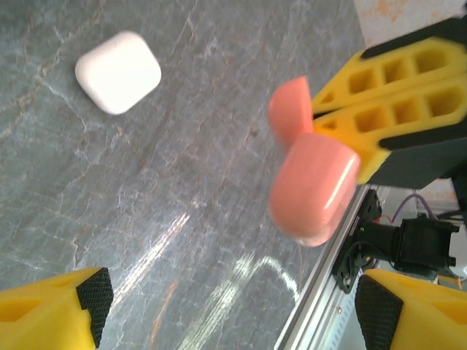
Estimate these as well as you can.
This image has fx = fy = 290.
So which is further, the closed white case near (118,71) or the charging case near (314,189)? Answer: closed white case
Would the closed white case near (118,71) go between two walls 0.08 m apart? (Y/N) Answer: Y
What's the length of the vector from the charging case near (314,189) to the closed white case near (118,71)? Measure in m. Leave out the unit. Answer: 0.175
